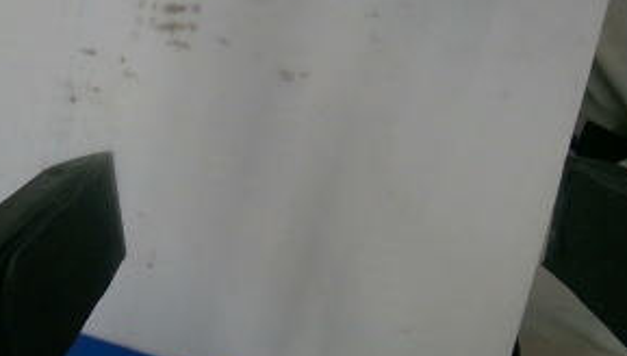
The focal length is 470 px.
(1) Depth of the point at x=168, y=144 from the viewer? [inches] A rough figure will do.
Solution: 11
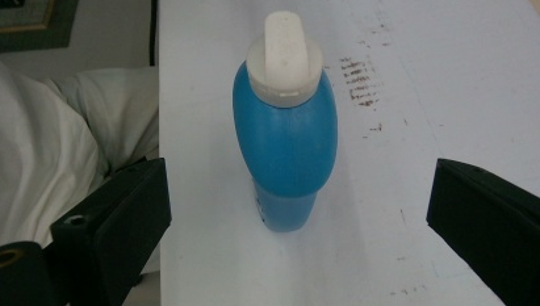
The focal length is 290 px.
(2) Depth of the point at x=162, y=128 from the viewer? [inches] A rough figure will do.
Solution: 13
